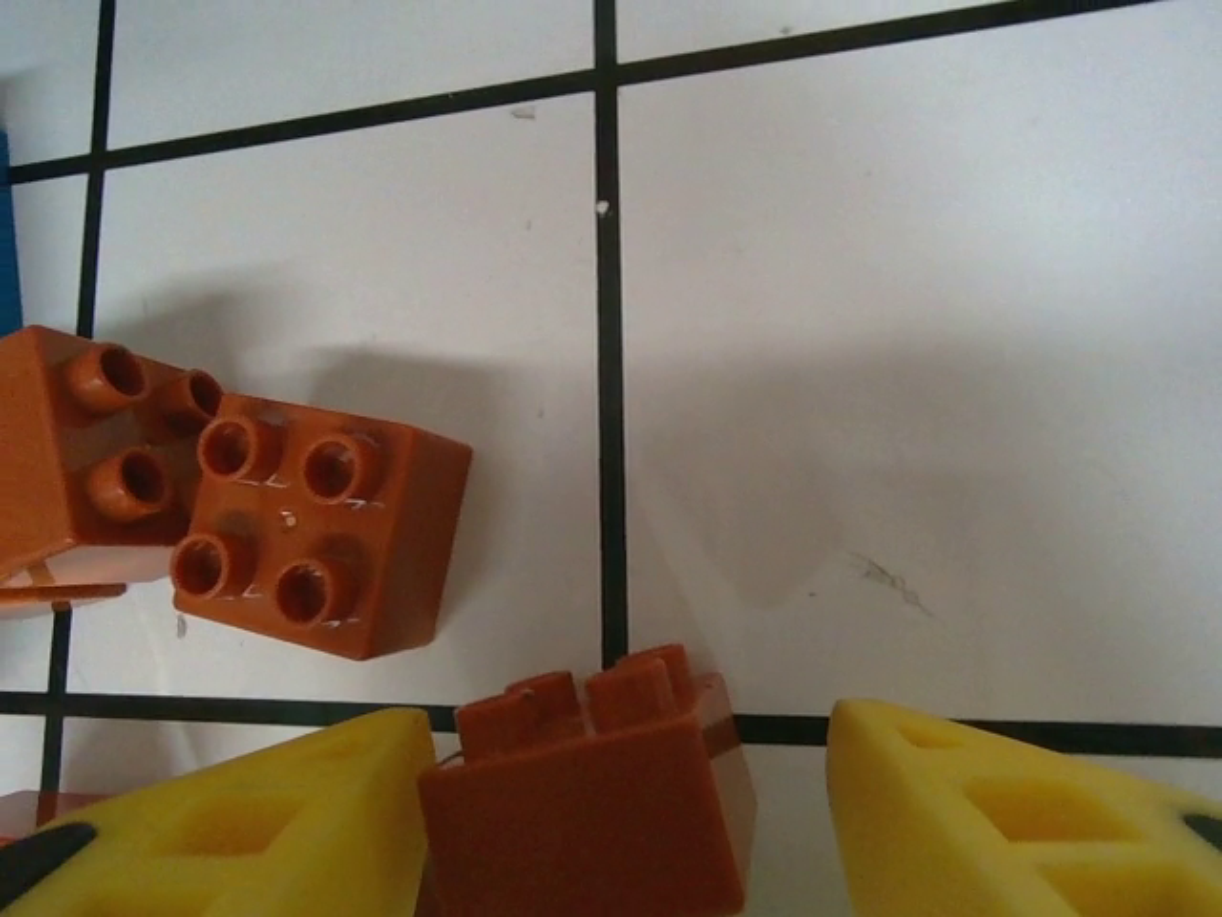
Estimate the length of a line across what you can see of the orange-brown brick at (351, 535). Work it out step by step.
True size ≈ 3.6 cm
Endpoints: (196, 502), (448, 556)
Apparent size = √((448 − 196)² + (556 − 502)²) = 258 px
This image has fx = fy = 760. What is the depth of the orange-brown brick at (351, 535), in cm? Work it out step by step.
Depth = focal length × true size ÷ apparent size = 760 × 3.6 ÷ 258 = 10.6 cm
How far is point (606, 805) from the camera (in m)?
0.08
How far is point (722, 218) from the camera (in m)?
0.11
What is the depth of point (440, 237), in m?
0.12
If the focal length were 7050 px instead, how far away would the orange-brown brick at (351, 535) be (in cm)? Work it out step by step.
Depth = focal length × true size ÷ apparent size = 7050 × 3.6 ÷ 258 = 98.4 cm
